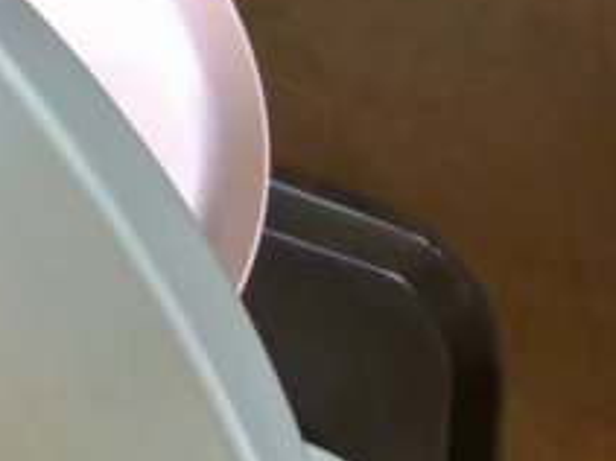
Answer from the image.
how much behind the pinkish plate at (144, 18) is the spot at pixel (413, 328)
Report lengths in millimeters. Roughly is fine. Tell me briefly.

53 millimeters behind.

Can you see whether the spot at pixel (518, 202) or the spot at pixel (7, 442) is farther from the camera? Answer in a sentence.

That's the spot at pixel (518, 202).

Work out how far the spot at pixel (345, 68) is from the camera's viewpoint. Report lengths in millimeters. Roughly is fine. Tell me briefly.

Maybe 374 millimeters.

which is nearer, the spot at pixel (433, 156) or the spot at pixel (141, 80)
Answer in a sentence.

It's the spot at pixel (141, 80).

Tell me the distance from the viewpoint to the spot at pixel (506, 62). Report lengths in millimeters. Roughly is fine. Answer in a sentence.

That's 423 millimeters.

